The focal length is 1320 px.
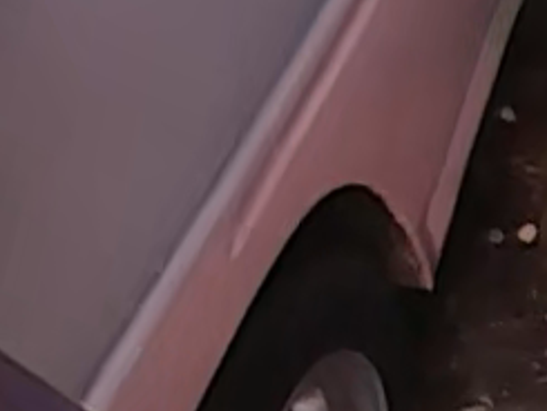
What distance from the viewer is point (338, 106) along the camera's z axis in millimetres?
1160

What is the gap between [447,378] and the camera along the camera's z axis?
1.719 meters

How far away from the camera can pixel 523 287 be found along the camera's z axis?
1.797 metres

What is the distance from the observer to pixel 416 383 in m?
1.709

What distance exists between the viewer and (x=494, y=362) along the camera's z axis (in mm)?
1733

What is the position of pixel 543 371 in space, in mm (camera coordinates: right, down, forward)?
(353, 219, 1708)

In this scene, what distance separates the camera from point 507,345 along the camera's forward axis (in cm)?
175.1

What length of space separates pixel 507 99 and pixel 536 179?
0.148 m

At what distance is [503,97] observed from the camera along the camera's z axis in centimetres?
196.1

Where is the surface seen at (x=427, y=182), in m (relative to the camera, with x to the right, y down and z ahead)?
(0.148, -0.022, 1.266)

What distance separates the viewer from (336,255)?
123.4 centimetres

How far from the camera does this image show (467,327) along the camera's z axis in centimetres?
176.9

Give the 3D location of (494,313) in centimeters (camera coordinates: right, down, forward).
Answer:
(30.1, 14.9, 178.6)
